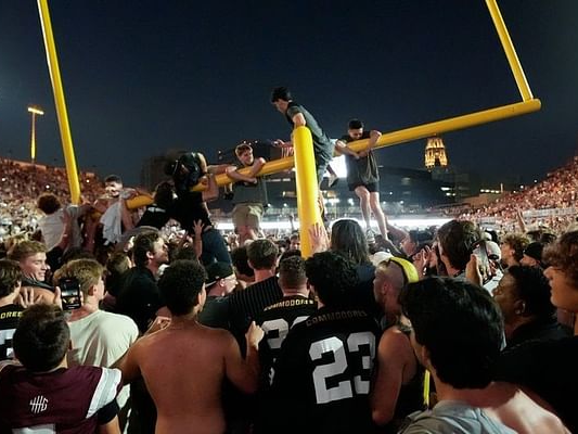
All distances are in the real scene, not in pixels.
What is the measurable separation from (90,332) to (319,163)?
83.2 inches

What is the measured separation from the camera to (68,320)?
244 cm

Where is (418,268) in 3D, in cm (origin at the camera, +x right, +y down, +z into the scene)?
(97, 39, 372)

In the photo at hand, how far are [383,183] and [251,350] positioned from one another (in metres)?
47.1

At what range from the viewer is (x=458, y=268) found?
292cm

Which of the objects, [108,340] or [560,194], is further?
[560,194]

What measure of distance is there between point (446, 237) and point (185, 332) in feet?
5.46

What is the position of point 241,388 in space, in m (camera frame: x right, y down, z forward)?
(-0.20, 0.71, 2.01)

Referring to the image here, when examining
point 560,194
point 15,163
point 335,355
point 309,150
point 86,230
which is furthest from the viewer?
point 15,163

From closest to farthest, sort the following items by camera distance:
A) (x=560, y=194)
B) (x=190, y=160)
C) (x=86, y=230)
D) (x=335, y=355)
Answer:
1. (x=335, y=355)
2. (x=190, y=160)
3. (x=86, y=230)
4. (x=560, y=194)

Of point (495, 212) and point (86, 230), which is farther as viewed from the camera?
point (495, 212)

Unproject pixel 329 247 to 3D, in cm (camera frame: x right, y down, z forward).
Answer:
(26, 20, 319)

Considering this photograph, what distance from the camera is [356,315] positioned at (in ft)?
6.42

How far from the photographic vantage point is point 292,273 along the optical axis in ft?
7.54

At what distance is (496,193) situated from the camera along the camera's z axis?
1863 inches

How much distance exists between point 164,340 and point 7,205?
30.8 metres

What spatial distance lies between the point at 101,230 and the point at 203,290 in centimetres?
324

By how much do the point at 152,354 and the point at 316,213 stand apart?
139 cm

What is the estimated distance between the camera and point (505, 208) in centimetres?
3028

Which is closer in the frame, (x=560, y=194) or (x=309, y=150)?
(x=309, y=150)

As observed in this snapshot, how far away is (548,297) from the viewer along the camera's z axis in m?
1.92

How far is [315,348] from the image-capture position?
71.7 inches

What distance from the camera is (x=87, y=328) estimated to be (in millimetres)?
2397
